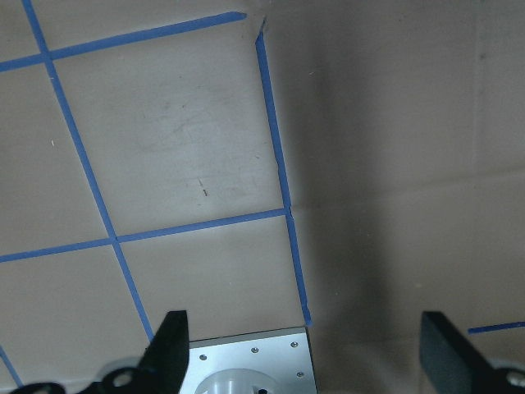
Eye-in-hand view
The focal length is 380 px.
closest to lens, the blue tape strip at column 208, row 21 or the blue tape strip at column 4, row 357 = The blue tape strip at column 208, row 21
